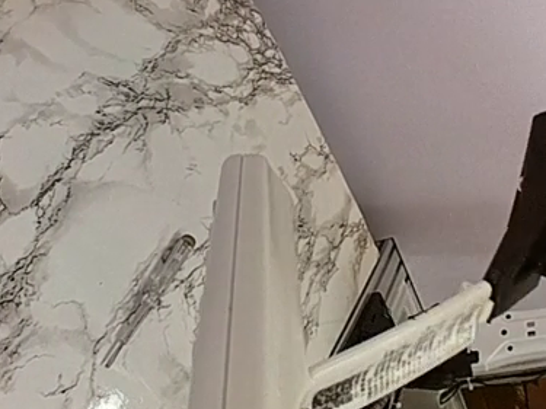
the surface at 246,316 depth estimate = 9 cm.
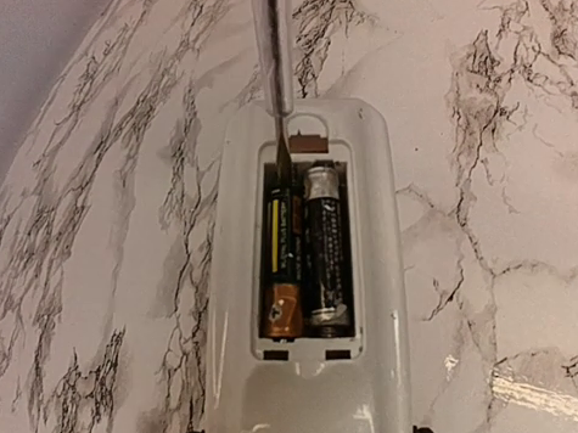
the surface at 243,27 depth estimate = 32 cm.
